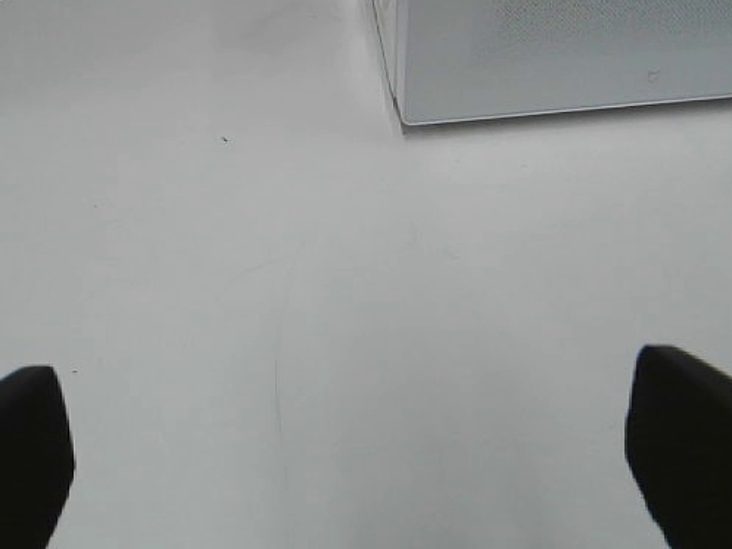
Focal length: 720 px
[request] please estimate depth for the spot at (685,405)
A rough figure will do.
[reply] 11 cm
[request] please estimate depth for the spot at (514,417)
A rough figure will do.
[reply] 39 cm
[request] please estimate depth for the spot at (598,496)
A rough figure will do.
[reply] 36 cm
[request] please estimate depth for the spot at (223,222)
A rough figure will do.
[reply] 48 cm
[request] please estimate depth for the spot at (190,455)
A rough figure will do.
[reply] 38 cm
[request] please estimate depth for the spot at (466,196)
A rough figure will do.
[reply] 49 cm
